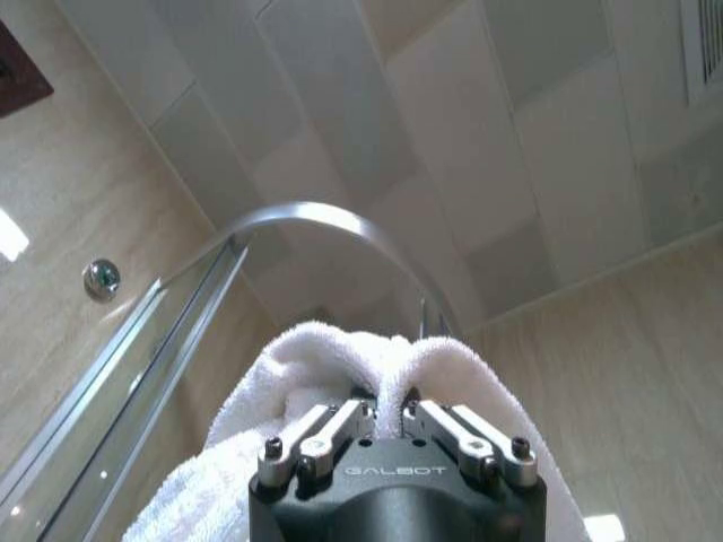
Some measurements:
From the viewpoint of this photo, the point at (403, 232) is 137.9cm away.
The distance from the camera to the point at (609, 430) comes out to 103.8cm.
The distance between the lens and the point at (223, 55) is 120.7cm.
In camera coordinates, the point at (148, 483) has a depth of 105.2cm.
The estimated depth of the point at (129, 313) from the camera is 113.1cm.
In this image, the depth of the point at (285, 81) is roughly 121.0cm.
The point at (285, 81) lies at a distance from the point at (260, 58) of about 9.3cm.
The estimated depth of the point at (260, 58) from the camera is 118.9cm.
